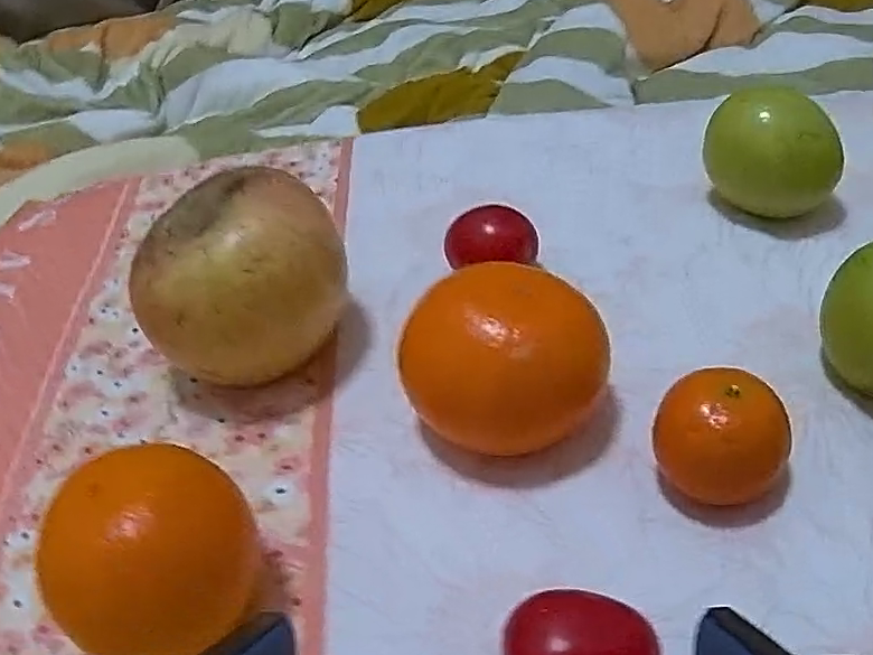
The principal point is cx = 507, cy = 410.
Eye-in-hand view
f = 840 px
x, y, z in cm of the mandarin relative to the camera (x right, y down, z forward)? -> 5.6, 0.0, 20.9
Tell me the coordinates of the yellowish apple in the camera's frame of reference, where the axes are x right, y down, z forward, in cm. -> -7.5, -4.6, 23.2
